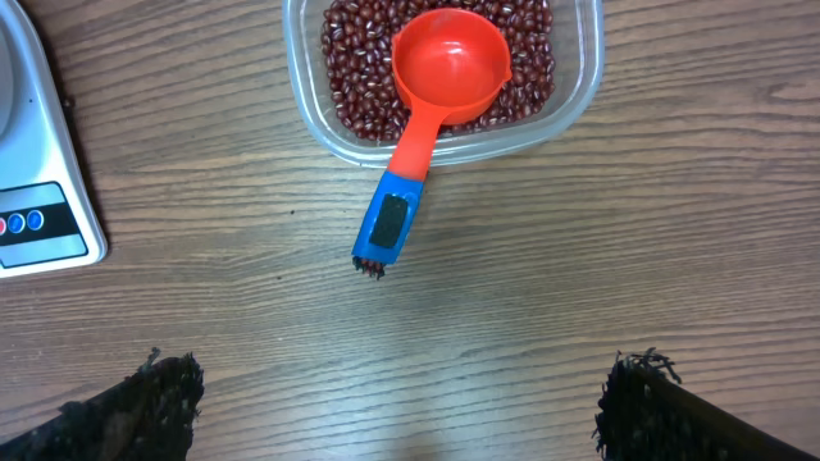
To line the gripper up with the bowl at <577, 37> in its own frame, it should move 0.088 m to the right and 0.072 m up.
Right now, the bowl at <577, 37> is 0.201 m from the gripper tips.
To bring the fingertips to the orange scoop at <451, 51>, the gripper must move 0.025 m to the right, 0.064 m up and 0.197 m forward.
